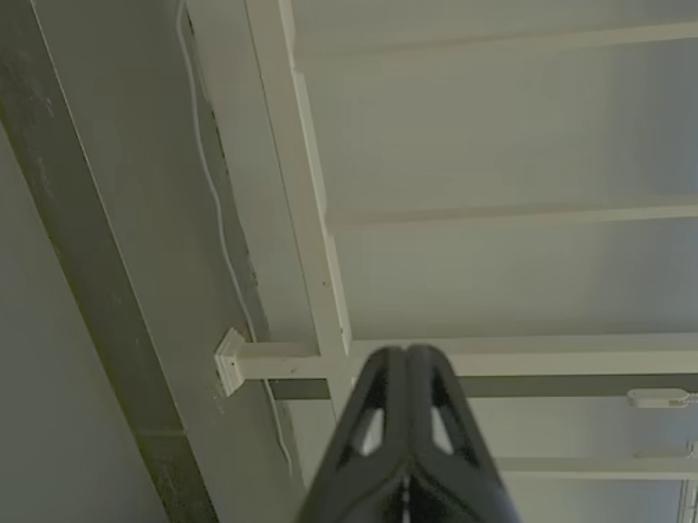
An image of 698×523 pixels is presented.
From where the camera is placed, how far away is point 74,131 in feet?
2.22

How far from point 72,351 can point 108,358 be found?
0.05m

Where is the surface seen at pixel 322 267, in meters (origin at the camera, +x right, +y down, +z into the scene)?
(-0.031, 0.007, 0.848)

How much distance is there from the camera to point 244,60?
1.00 metres

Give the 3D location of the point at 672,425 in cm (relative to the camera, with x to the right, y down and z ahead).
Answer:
(49.8, 25.0, 99.2)

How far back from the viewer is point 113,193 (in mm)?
729

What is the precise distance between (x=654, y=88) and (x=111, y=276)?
0.74 m

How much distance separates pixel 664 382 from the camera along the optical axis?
3.181 ft

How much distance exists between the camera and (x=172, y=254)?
841 millimetres

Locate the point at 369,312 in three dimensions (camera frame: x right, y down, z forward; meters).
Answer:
(0.039, 0.089, 1.165)

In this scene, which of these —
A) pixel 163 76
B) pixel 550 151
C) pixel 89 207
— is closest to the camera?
pixel 89 207

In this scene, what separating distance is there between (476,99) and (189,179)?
0.41 metres

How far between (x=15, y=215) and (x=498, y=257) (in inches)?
27.11

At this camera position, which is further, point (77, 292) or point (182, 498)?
point (182, 498)

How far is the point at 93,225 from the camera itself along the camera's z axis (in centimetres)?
72.0

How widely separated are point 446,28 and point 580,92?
0.20 metres

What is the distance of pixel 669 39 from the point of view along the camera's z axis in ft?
2.91

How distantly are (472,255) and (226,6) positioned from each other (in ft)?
1.68

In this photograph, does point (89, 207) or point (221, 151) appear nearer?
point (89, 207)

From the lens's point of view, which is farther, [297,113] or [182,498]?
[182,498]

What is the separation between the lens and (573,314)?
1.09 meters

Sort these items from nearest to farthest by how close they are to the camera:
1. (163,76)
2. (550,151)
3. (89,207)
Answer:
1. (89,207)
2. (163,76)
3. (550,151)

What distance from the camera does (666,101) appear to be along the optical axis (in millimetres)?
924
